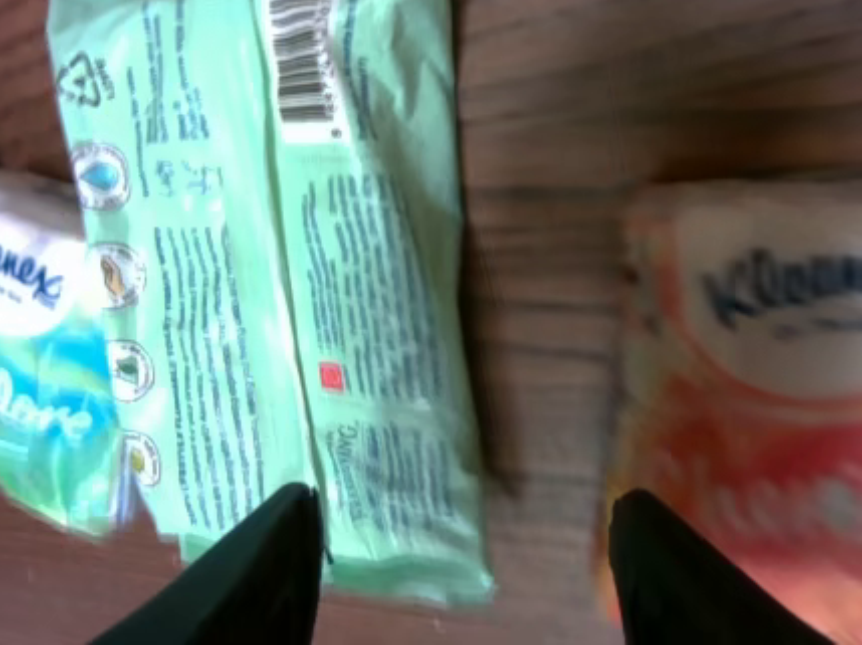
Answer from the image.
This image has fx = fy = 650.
the white printed label at x=836, y=292 alignment move from the gripper axis: 2 inches right, 1 inch up.
